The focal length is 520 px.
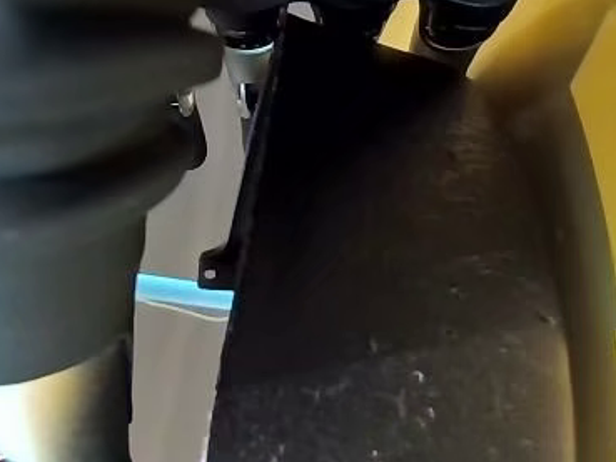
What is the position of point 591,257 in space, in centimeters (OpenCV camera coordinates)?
(4.1, 0.4, 7.6)

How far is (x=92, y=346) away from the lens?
68mm

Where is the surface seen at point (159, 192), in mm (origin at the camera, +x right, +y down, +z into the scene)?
(-17, -4, 61)

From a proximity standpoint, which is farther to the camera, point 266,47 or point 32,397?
point 266,47

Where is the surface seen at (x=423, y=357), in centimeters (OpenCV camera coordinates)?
(1.4, 1.6, 6.4)

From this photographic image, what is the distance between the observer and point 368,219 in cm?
7.4

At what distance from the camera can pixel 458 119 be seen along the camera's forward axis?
88 mm

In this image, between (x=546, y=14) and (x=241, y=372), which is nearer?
(x=241, y=372)

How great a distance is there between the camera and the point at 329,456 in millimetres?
57

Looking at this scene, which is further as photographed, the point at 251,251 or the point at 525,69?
the point at 525,69

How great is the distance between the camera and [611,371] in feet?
0.23

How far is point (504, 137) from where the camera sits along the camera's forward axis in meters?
0.09

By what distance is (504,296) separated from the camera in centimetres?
7.0

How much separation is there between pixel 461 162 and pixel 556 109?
22 mm

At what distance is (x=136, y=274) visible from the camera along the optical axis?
70 mm

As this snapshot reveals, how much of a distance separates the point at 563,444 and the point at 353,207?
0.04 metres

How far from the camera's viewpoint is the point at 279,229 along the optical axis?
72 mm

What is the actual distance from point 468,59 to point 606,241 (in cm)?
5.0

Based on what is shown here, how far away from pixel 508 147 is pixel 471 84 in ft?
0.05

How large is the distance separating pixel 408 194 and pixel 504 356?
2.6 cm
